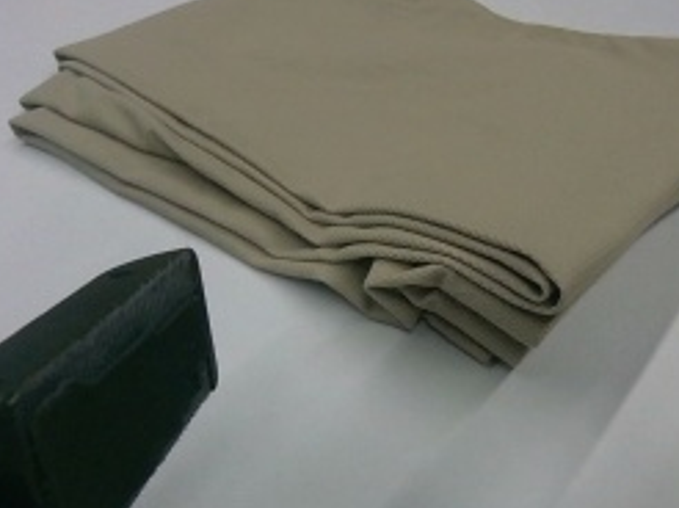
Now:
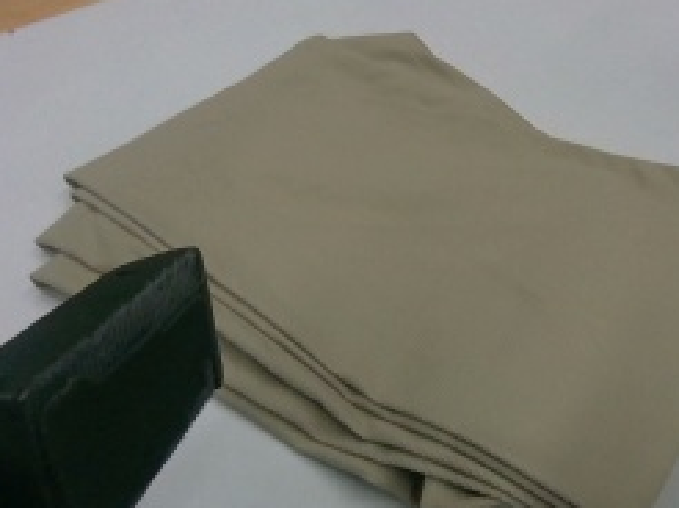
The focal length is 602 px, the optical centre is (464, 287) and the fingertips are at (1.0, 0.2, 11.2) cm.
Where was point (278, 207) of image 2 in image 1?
[259, 75]
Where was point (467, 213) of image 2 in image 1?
[440, 78]
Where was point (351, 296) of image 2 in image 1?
[320, 137]
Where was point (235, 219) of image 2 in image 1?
[216, 83]
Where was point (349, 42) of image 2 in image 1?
out of view
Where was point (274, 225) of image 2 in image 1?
[253, 87]
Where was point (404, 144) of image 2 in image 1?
[384, 31]
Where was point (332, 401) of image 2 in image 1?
[290, 216]
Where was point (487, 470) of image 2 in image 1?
[433, 241]
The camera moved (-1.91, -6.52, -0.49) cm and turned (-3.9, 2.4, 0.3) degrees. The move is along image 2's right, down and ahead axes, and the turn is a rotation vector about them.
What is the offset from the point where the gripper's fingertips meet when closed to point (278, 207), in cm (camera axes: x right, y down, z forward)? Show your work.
Same point in image 1: (259, 75)
Lens distortion: small
Without the rotation = (259, 75) rotated by (3.9, -2.4, -0.3) degrees = (223, 25)
Parallax in y = 25 - 207 = -182 px
Pixels from centre = 25 - 287 = -262 px
Depth = (focal length × move down - pixels from centre × move ahead) / parallax = (602 × (-6.52) - (-262) × (-0.49)) / (-182) = (-3925.04 - 128.38) / (-182) = -4053.42 / (-182) = 22.3 cm
Right of the camera = (x - centre x) × depth / focal length = (278 - 464) × 22.3 / 602 = -6.9 cm
Down from the camera = (y - centre y) × depth / focal length = (207 - 287) × 22.3 / 602 = -3.0 cm
From the fingertips = (right, down, depth) - fingertips = (-6.9, -3.0, 22.3) - (1.0, 0.2, 11.2) = (-7.9, -3.2, 11.1) cm
Is that point where the fingertips would close? no
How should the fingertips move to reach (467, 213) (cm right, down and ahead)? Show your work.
Same point in image 1: (440, 78)
Lens distortion: small
Without the rotation = (440, 78) rotated by (3.9, -2.4, -0.3) degrees = (412, 30)
Parallax in y = 30 - 213 = -183 px
Pixels from centre = 30 - 287 = -257 px
Depth = (focal length × move down - pixels from centre × move ahead) / parallax = (602 × (-6.52) - (-257) × (-0.49)) / (-183) = (-3925.04 - 125.93) / (-183) = -4050.97 / (-183) = 22.1 cm
Right of the camera = (x - centre x) × depth / focal length = (467 - 464) × 22.1 / 602 = 0.1 cm
Down from the camera = (y - centre y) × depth / focal length = (213 - 287) × 22.1 / 602 = -2.7 cm
From the fingertips = (right, down, depth) - fingertips = (0.1, -2.7, 22.1) - (1.0, 0.2, 11.2) = (-0.9, -2.9, 10.9) cm
Is that point where the fingertips would close? no
